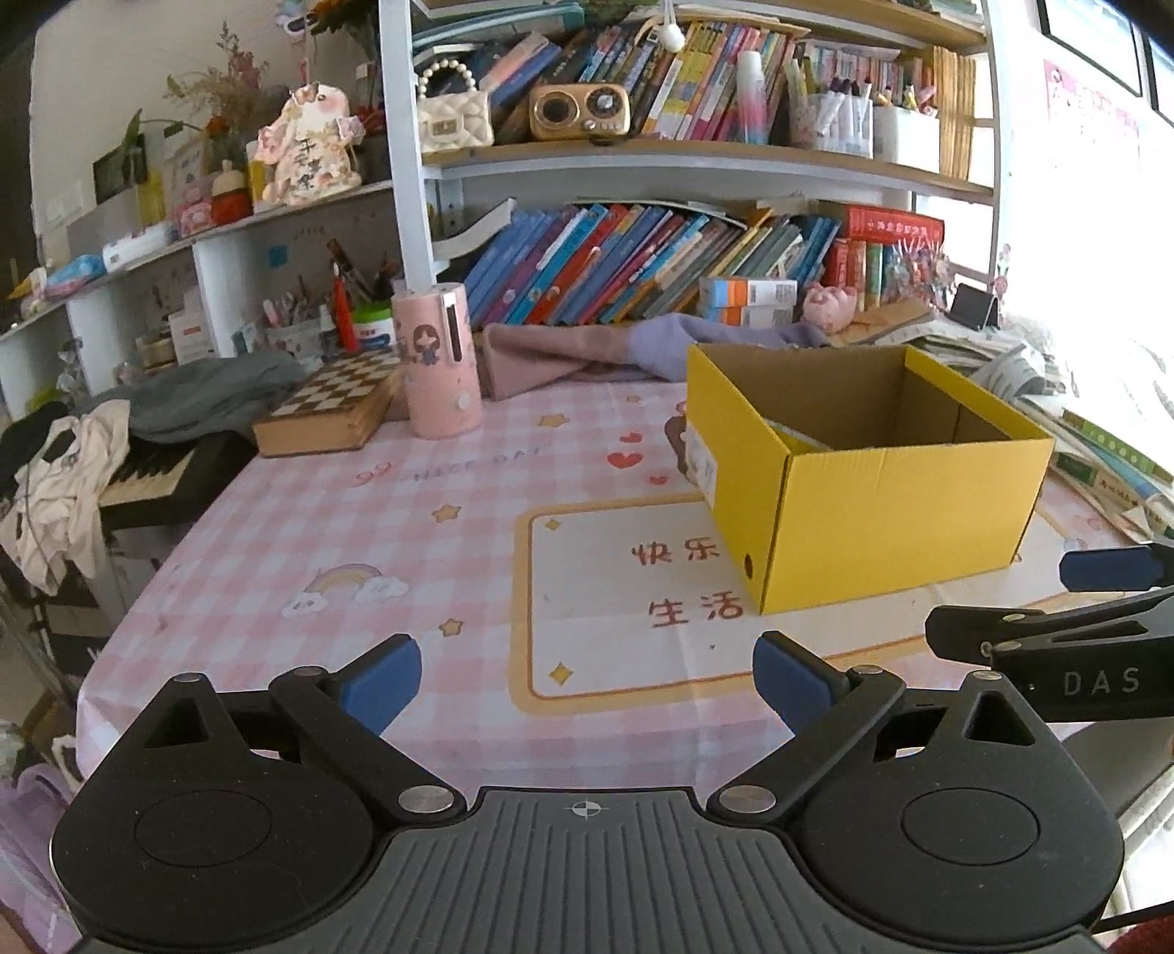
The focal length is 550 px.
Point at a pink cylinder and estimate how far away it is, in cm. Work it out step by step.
Location: (442, 389)
Opposite edges: (407, 367), (475, 356)
Apparent size = √((475 − 407)² + (367 − 356)²) = 69 px
Real size ≈ 7.6 cm
Depth = focal length × real size / apparent size = 550 × 7.6 / 69 = 60.6 cm
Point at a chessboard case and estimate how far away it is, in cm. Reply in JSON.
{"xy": [344, 402], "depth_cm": 59.3}
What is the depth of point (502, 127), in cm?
65.5
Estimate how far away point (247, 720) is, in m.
0.079
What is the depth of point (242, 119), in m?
0.634
